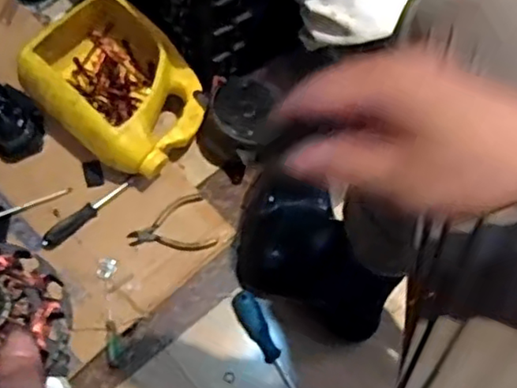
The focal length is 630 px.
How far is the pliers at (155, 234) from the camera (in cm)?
84.9
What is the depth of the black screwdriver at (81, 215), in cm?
84.1
